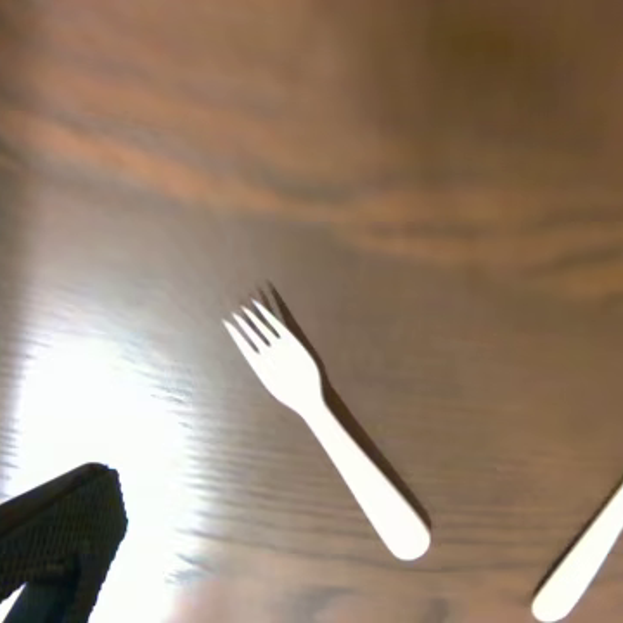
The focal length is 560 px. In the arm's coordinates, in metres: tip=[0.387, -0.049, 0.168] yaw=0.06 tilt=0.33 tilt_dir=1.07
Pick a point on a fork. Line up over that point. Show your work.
Fork: at (279, 360)
Where the gripper would land: (314, 326)
Gap right in the picture: about -0.017 m
Gap up in the picture: about -0.016 m
Picture right, in the arm's axes = (cos(yaw), sin(yaw)) = (cos(0.06), sin(0.06)) = (0.998, 0.060)
Picture up, in the arm's axes = (-sin(yaw), cos(yaw)) = (-0.060, 0.998)
Move = gap right * picture right + gap up * picture up = -0.017 * (0.998, 0.060) + (-0.016) * (-0.060, 0.998) = (-0.016, -0.017) m
New position = tip + move = (0.387, -0.049) + (-0.016, -0.017) = (0.371, -0.066) m
Distance to move = sqrt((-0.016)^2 + (-0.017)^2) = 0.023 m
Already lined up (within 0.02 m)? 0.023 >= 0.02, so no
